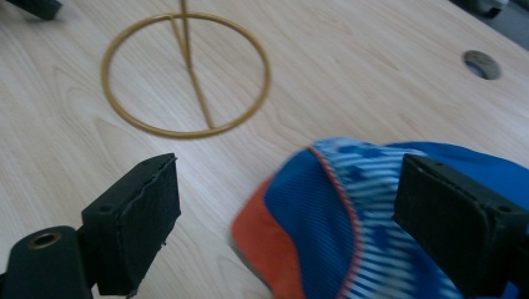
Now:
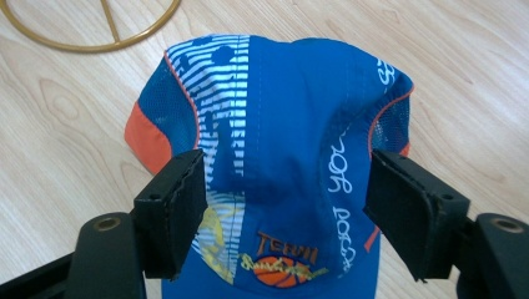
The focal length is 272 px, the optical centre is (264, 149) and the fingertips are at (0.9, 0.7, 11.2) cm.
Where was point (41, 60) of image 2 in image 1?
[138, 144]
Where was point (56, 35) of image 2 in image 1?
[153, 120]
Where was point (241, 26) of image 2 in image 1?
[324, 117]
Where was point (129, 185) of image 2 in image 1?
[227, 282]
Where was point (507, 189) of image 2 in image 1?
out of view
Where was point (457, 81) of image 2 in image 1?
out of view
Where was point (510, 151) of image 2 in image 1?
out of view
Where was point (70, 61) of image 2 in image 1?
[165, 145]
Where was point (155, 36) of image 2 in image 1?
[245, 124]
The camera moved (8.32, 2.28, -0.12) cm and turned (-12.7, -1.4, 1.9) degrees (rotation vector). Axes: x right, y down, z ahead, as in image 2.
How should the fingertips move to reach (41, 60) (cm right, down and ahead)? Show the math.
Same point in image 1: (138, 144)
Lens distortion: small
Without the rotation = (138, 144) rotated by (12.7, 1.4, -1.9) degrees = (142, 87)
Shift in x = 142 - 41 = 101 px
Pixels from centre = 142 - 264 = -122 px
Depth = (focal length * move right - pixels from centre * move ahead) / shift = (272 * 8.32 - (-122) * (-0.12)) / 101 = (2263.04 - 14.64) / 101 = 2248.4 / 101 = 22.3 cm
Right of the camera ~ -18.4 cm
Down from the camera ~ -7.4 cm
Offset = (right, down, depth) - fingertips = (-18.4, -7.4, 22.3) - (0.9, 0.7, 11.2) = (-19.3, -8.1, 11.1) cm
If I closed now, would that point be between the fingertips? no
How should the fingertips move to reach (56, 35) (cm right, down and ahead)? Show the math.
Same point in image 1: (153, 120)
Lens distortion: small
Without the rotation = (153, 120) rotated by (12.7, 1.4, -1.9) degrees = (154, 61)
Shift in x = 154 - 56 = 98 px
Pixels from centre = 154 - 264 = -110 px
Depth = (focal length * move right - pixels from centre * move ahead) / shift = (272 * 8.32 - (-110) * (-0.12)) / 98 = (2263.04 - 13.2) / 98 = 2249.84 / 98 = 23.0 cm
Right of the camera = (x - centre x) * depth / focal length = (56 - 264) * 23.0 / 272 = -17.6 cm
Down from the camera = (y - centre y) * depth / focal length = (35 - 149) * 23.0 / 272 = -9.6 cm
Offset = (right, down, depth) - fingertips = (-17.6, -9.6, 23.0) - (0.9, 0.7, 11.2) = (-18.5, -10.3, 11.8) cm
If I closed now, would that point be between the fingertips? no
